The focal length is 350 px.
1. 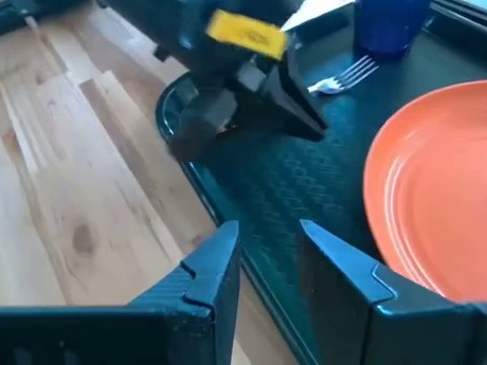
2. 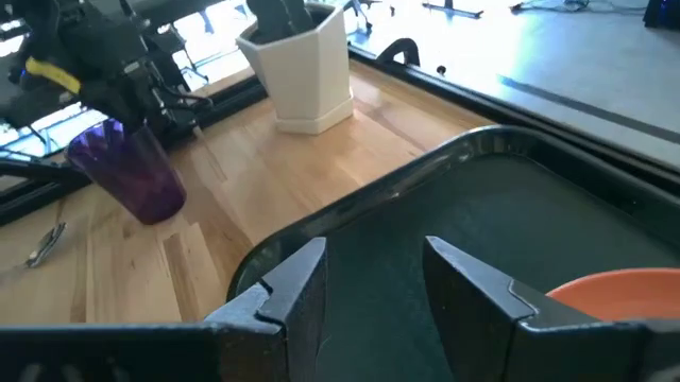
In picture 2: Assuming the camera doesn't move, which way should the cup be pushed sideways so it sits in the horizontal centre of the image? right
